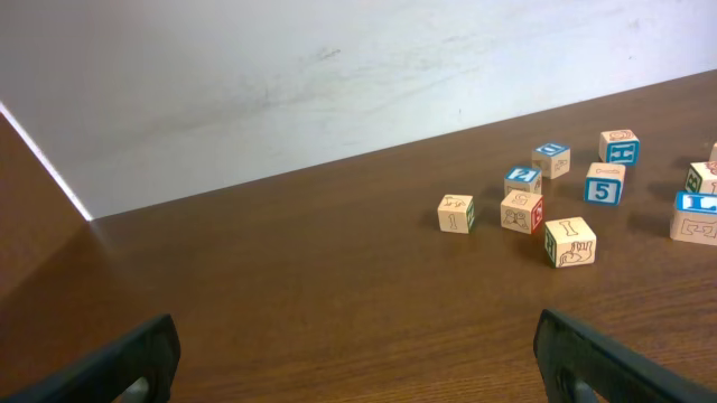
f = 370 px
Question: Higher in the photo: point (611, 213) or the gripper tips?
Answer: Point (611, 213).

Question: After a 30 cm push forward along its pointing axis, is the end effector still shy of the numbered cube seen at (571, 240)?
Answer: No.

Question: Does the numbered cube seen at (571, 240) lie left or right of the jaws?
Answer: Right.

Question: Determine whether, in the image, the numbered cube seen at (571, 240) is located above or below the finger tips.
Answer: Above.

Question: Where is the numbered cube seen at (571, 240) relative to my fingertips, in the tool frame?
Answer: 17.6 cm right, 8.7 cm down, 18.4 cm forward.

